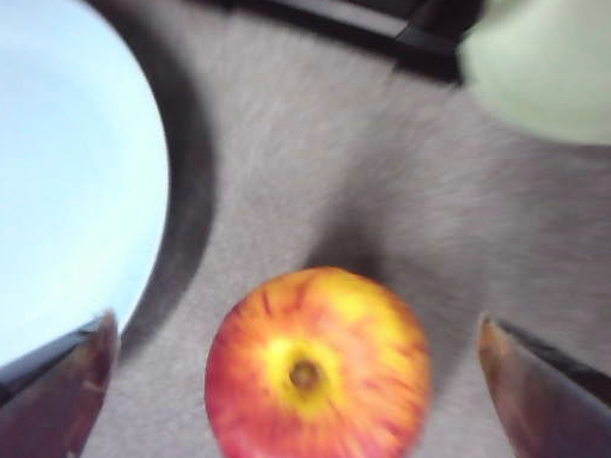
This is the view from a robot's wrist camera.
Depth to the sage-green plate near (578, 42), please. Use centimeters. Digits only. 18.1
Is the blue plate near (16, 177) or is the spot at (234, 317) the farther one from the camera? blue plate near (16, 177)
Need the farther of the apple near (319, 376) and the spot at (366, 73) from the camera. spot at (366, 73)
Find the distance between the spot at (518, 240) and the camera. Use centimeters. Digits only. 21.2
